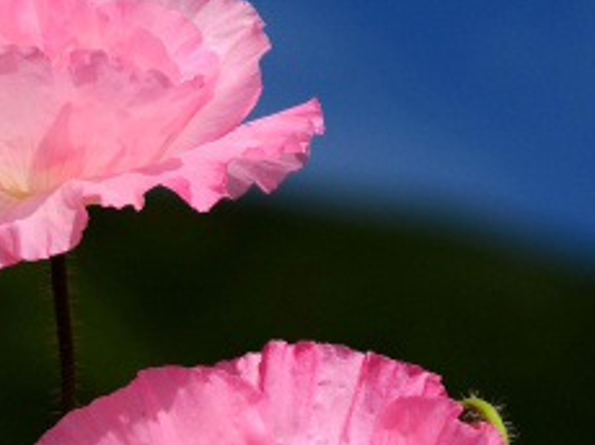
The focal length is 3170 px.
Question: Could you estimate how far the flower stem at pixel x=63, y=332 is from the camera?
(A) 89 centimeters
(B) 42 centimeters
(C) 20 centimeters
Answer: (B)

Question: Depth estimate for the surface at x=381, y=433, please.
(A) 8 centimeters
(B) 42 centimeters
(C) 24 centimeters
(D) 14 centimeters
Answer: (B)

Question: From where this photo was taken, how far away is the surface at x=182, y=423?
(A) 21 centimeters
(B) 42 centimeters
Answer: (B)

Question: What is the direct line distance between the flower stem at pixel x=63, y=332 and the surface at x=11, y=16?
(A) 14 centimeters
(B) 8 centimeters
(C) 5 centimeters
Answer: (C)

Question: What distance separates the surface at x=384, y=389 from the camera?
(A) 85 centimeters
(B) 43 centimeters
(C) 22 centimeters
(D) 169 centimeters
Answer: (B)

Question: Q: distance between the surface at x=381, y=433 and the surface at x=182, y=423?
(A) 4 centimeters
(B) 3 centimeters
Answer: (B)

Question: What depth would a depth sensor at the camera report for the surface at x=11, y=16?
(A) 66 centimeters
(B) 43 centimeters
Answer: (B)

